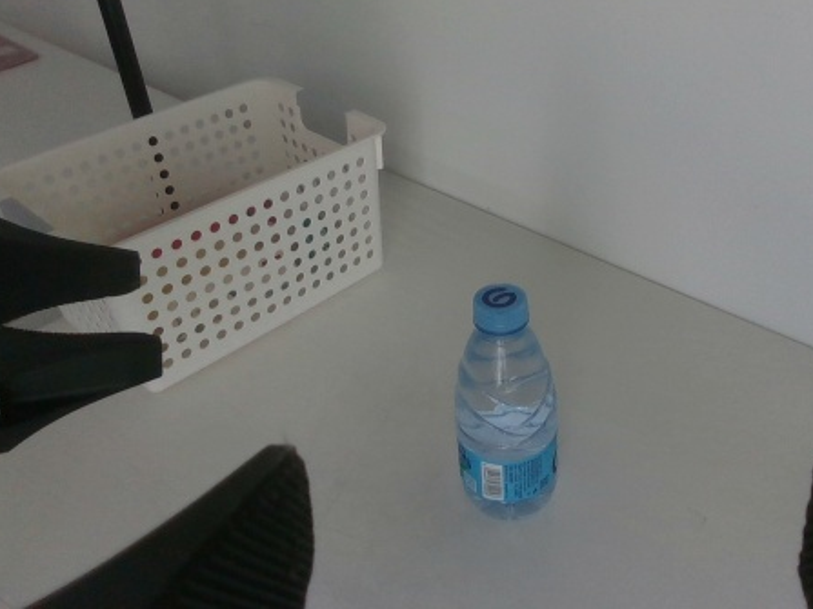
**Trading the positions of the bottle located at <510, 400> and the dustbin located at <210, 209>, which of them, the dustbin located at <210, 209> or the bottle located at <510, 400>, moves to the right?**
the dustbin

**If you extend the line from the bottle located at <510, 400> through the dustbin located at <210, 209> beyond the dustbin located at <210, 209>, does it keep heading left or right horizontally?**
left

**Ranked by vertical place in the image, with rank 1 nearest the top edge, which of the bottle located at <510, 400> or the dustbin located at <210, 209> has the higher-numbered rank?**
the bottle

